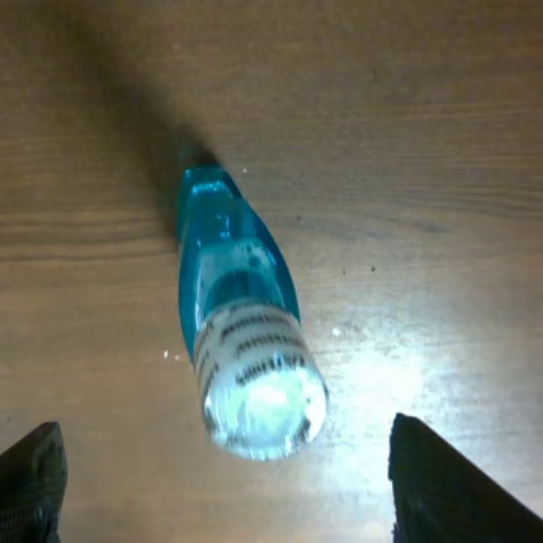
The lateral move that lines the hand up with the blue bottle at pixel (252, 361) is 0.010m to the right.
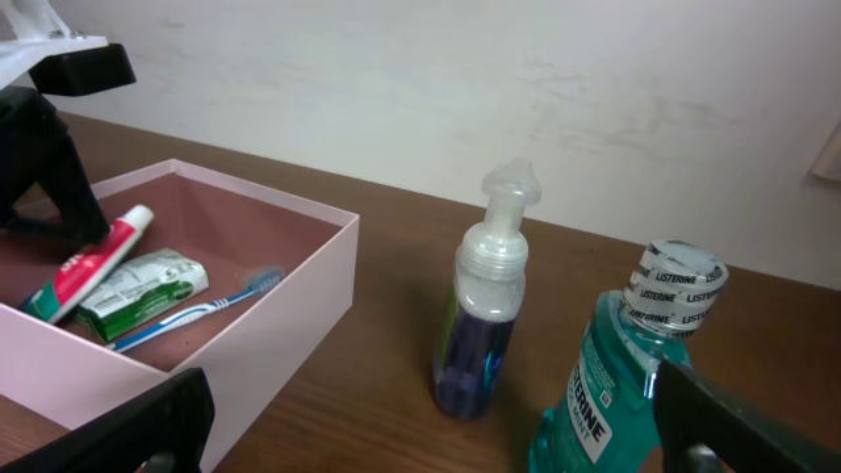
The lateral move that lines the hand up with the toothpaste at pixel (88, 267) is 0.234m to the left.
